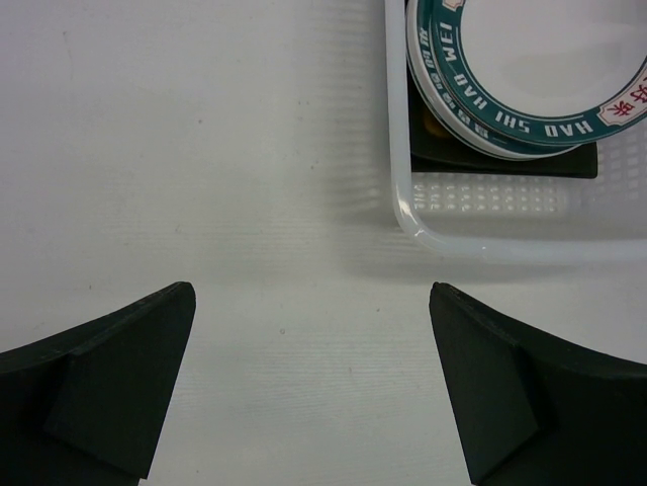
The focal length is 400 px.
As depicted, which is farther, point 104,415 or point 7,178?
point 7,178

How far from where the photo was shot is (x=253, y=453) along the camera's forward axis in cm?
31.8

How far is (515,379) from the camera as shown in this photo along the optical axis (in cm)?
8.4

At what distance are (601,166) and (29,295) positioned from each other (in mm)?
513

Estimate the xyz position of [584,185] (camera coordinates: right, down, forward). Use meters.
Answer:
(0.259, -0.063, 0.391)

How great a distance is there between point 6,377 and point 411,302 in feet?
1.05

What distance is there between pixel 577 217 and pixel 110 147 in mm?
433

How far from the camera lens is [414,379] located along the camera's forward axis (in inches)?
13.80

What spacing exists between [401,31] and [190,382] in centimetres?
30.0

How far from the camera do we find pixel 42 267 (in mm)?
296

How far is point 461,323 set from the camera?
0.12 metres

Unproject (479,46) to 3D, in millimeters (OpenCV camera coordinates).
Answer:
(125, -165, 319)

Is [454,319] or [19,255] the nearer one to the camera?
[454,319]

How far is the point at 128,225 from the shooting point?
1.018 feet

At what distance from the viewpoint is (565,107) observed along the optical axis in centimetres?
32.6

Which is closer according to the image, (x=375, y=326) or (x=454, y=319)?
(x=454, y=319)

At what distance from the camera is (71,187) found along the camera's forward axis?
30.3cm

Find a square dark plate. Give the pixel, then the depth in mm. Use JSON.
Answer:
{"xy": [506, 165], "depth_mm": 336}
